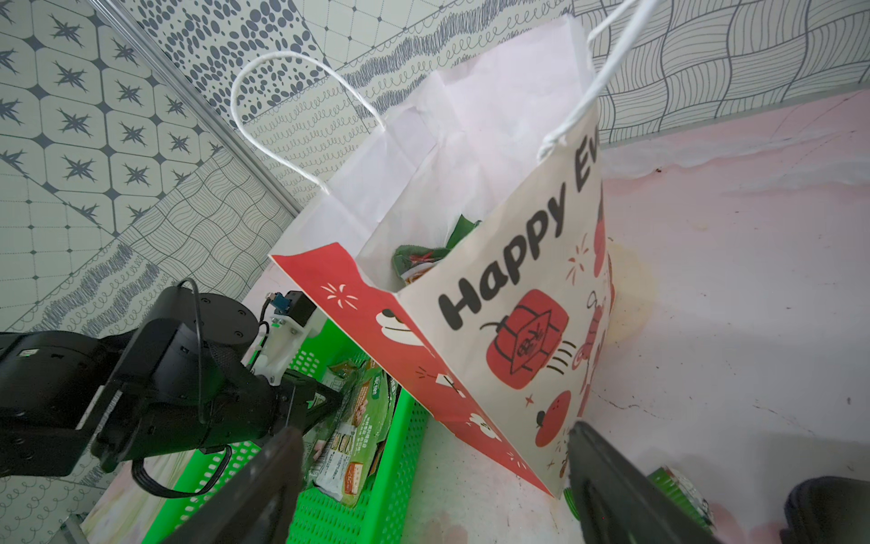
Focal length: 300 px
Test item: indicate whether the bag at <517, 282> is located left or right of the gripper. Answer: Right.
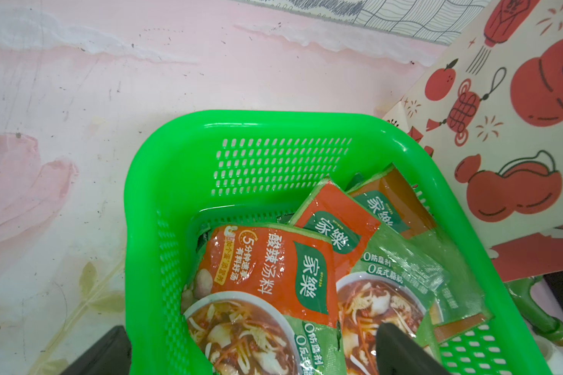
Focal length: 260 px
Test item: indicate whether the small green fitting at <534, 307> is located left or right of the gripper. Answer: Right.
